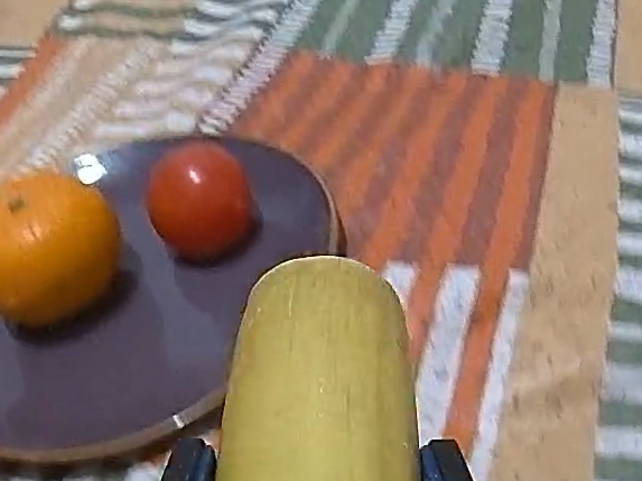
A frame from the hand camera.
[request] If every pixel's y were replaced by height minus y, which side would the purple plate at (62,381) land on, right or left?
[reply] left
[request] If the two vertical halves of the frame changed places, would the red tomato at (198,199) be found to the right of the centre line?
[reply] yes
